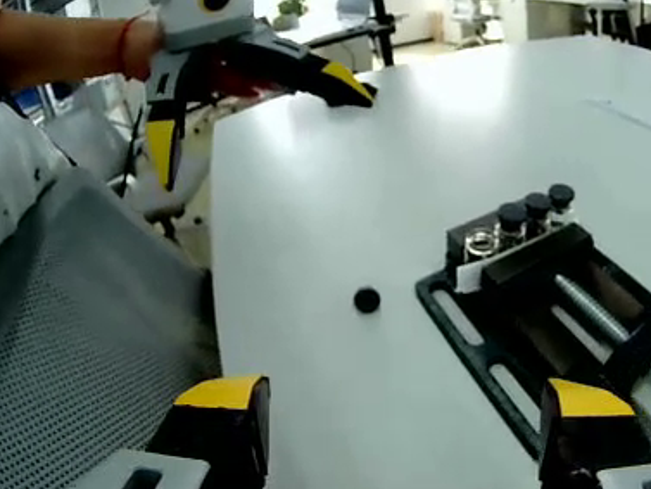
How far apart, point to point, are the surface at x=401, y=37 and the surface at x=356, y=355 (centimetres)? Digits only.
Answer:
500.5
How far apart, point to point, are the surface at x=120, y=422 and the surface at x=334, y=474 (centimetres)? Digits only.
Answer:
12.7
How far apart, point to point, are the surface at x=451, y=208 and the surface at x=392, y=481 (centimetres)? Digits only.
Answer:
23.9
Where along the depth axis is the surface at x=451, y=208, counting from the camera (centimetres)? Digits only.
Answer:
32.0
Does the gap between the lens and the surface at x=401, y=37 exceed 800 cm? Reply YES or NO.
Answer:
NO
